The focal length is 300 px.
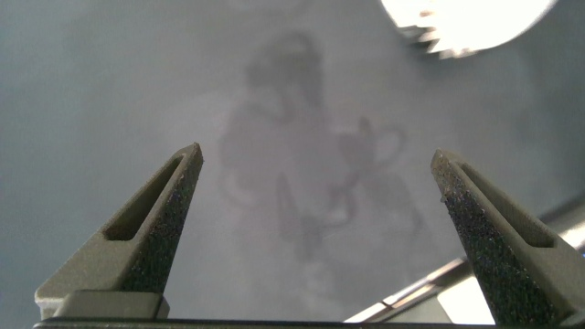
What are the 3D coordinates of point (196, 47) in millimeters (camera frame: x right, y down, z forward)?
(-73, -89, 226)

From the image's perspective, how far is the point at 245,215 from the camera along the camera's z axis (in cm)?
27.8

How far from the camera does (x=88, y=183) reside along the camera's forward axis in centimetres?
25.9

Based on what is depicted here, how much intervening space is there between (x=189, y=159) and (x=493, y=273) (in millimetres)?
105

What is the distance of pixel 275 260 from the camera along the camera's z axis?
298 millimetres

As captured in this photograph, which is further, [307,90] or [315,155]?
[315,155]

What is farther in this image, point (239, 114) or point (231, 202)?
point (231, 202)

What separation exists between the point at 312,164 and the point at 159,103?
0.448ft

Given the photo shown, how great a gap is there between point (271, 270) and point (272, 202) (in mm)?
79

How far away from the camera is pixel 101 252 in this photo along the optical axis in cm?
7.1

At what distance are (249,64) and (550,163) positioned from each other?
29.2cm

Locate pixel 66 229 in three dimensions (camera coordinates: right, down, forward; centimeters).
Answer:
(-21.1, 6.1, 27.4)

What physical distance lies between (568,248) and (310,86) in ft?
0.638

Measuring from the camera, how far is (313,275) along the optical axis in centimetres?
30.8

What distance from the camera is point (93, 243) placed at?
74 mm

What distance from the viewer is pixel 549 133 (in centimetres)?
26.7

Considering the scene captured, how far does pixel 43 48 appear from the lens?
221 millimetres

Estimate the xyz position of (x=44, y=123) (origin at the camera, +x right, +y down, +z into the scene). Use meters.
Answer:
(-0.203, -0.033, 0.240)

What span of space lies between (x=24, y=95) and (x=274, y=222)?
0.752 ft

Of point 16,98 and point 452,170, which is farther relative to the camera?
point 16,98

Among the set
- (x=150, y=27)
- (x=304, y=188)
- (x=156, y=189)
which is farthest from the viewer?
(x=304, y=188)

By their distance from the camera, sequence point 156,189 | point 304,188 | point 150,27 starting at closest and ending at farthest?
1. point 156,189
2. point 150,27
3. point 304,188

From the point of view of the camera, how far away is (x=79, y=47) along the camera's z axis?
8.74 inches
